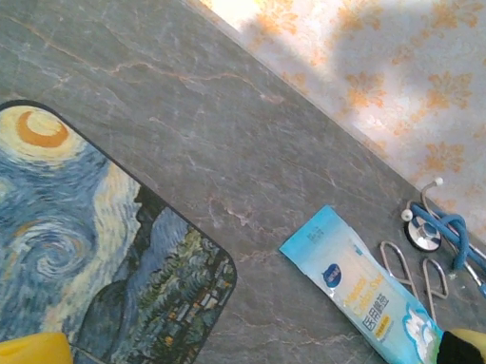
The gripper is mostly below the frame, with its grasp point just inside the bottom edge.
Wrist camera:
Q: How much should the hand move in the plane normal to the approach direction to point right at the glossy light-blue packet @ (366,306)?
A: 3.7 inches right, then 5.3 inches down
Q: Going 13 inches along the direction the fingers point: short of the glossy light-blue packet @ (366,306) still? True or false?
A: False
